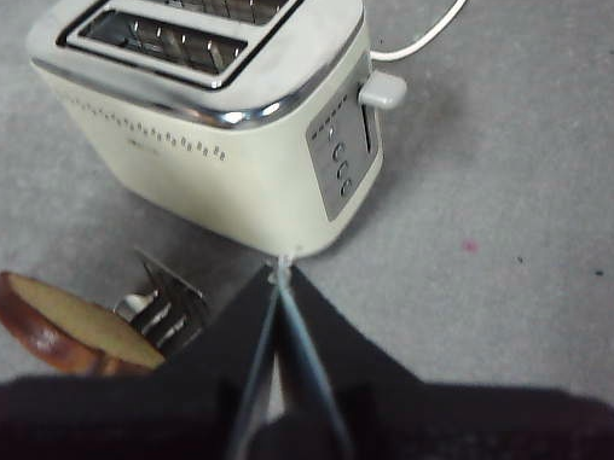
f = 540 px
[request] If the wrist rolled 180 degrees so the camera is upside down, would the toaster show up to the left or right of the brown crust?
[reply] left
[request] Trimming the picture strip by strip from its bottom, does the brown crust survive longer than the toaster?
[reply] no
[request] In an upside-down mirrored copy of this picture, flipped only top to bottom, which half holds the brown crust: right or left?
[reply] left
